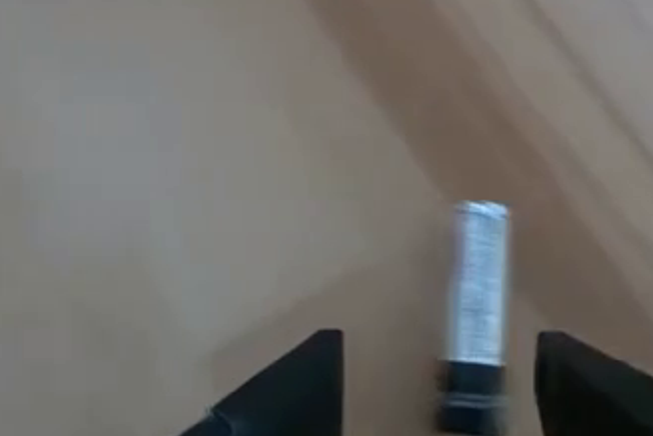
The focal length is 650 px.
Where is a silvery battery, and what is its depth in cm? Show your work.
Position in the image: (472, 345)
Edges: (469, 434), (476, 200)
Size in the image = √((476 − 469)² + (434 − 200)²) = 234 px
Real size ≈ 5.1 cm
Depth = focal length × real size / size in the image = 650 × 5.1 / 234 = 14.2 cm
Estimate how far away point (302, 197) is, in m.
0.154
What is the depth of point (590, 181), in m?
0.158
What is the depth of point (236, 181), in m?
0.155
